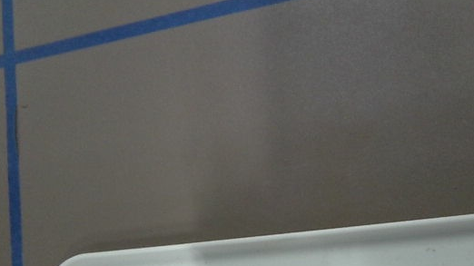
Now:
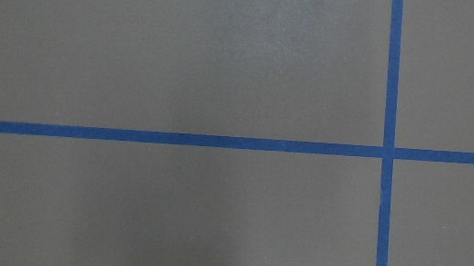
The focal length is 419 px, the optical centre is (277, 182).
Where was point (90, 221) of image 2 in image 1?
[205, 125]
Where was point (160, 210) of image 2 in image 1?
[292, 88]
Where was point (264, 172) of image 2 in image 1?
out of view
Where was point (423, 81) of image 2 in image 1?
out of view
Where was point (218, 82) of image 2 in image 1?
out of view
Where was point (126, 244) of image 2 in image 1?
[257, 145]
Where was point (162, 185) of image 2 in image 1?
[288, 55]
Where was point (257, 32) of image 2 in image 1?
out of view
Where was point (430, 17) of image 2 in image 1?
out of view
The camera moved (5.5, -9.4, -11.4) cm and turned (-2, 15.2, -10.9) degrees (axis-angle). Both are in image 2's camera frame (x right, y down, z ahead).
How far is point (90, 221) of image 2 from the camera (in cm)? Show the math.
Match in image 1: (205, 125)
Lens distortion: small
Corrected for the turn = (205, 125) rotated by (2, -15.2, 10.9) degrees = (97, 80)
Shift in y = 80 − 221 = -141 px
Pixels from centre = 80 − 182 = -102 px
Depth = (focal length × move down − pixels from centre × move ahead) ÷ shift = (419 × (-9.4) − (-102) × (-11.4)) ÷ (-141) = (-3938.6 − 1162.8) ÷ (-141) = -5101.4 ÷ (-141) = 36.2 cm
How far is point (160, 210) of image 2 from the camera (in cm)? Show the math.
Match in image 1: (292, 88)
Lens distortion: small
Corrected for the turn = (292, 88) rotated by (2, -15.2, 10.9) degrees = (199, 64)
Shift in y = 64 − 210 = -146 px
Pixels from centre = 64 − 182 = -118 px
Depth = (focal length × move down − pixels from centre × move ahead) ÷ shift = (419 × (-9.4) − (-118) × (-11.4)) ÷ (-146) = (-3938.6 − 1345.2) ÷ (-146) = -5283.8 ÷ (-146) = 36.2 cm
